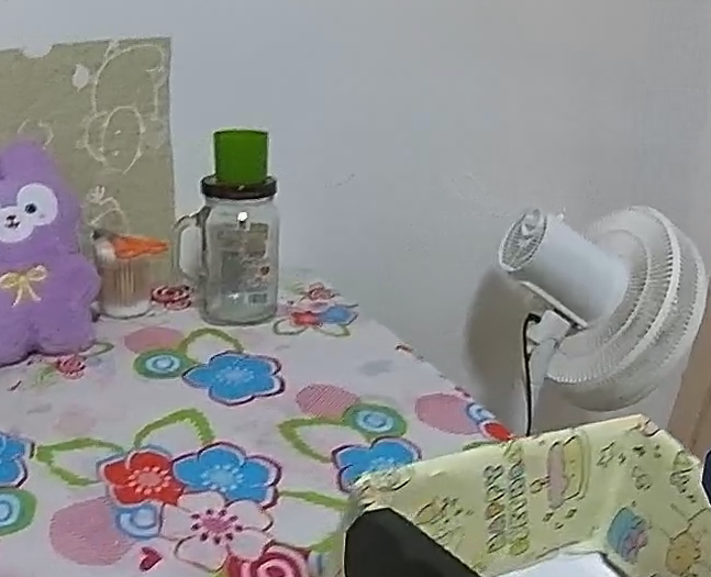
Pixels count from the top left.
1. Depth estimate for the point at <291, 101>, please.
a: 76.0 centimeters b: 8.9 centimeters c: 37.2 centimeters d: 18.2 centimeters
a
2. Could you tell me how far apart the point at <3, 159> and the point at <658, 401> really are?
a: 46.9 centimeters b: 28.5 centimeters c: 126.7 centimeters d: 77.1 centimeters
c
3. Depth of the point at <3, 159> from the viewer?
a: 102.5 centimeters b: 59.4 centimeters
b
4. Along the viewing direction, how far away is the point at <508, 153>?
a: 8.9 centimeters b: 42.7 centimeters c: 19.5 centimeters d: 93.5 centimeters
d
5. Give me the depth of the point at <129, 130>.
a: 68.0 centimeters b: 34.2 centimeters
a
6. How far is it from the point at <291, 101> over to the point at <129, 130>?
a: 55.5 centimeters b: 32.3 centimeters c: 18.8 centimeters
c
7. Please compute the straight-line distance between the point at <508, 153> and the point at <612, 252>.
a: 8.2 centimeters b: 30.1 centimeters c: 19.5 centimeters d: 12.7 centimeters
c
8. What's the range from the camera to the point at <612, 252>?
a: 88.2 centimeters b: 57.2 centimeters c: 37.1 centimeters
a
